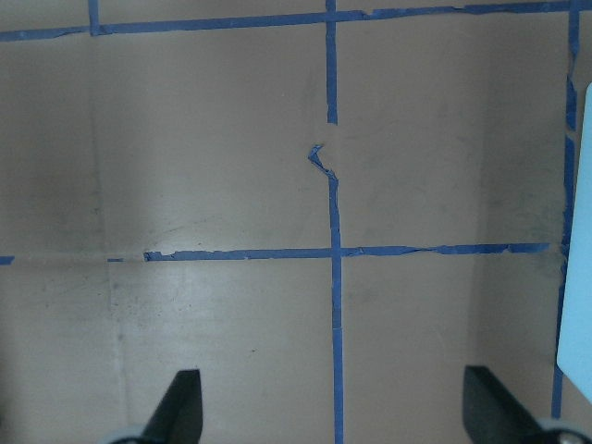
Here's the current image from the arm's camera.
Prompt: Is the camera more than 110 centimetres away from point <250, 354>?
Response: Nope

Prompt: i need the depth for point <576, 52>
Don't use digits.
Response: Forty-one centimetres

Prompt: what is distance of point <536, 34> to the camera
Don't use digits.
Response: Forty-one centimetres

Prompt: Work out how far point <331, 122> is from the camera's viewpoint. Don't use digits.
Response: Forty-four centimetres

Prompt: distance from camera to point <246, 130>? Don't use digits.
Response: Forty-four centimetres

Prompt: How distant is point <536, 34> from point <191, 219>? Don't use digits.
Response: Thirty-nine centimetres

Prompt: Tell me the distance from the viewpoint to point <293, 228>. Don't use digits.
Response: Forty-six centimetres

